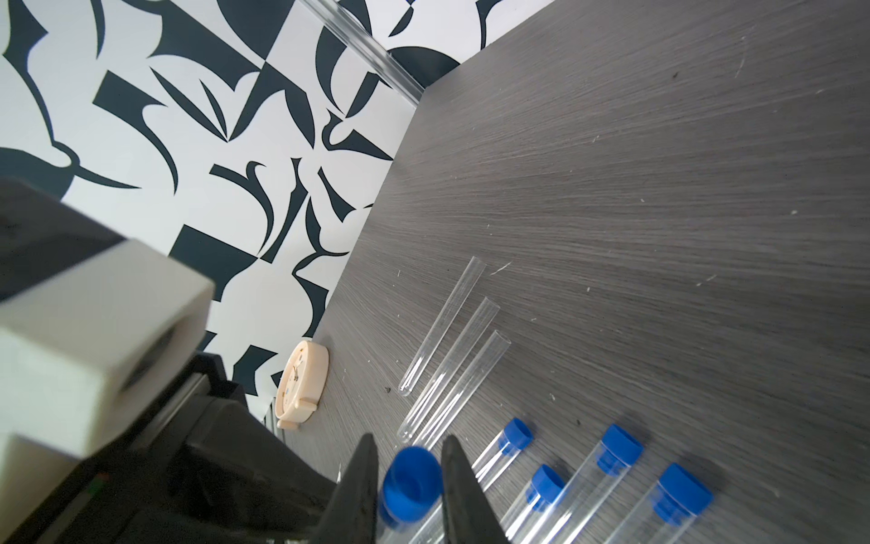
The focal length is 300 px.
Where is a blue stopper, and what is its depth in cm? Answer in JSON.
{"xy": [623, 448], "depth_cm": 14.8}
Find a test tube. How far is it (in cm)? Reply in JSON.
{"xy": [476, 267], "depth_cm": 31.2}
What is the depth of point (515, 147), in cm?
33.7
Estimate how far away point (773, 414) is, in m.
0.123
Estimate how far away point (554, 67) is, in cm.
33.6
